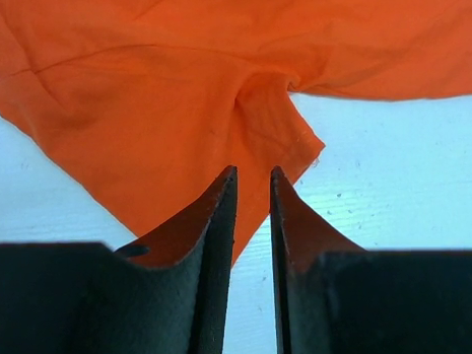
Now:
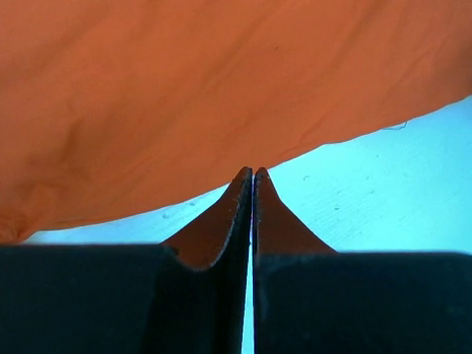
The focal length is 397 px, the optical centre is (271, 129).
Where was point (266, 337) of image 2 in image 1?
on the gripper
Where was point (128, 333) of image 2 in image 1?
on the gripper
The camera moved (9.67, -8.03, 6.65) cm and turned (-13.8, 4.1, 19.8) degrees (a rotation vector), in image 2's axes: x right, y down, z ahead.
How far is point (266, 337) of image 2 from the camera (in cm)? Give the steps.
Match in image 1: it moves with the camera, so can't triangulate
Depth ≈ 3.0 cm
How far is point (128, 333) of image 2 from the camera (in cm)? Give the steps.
Match in image 1: it moves with the camera, so can't triangulate
Depth ≈ 3.2 cm
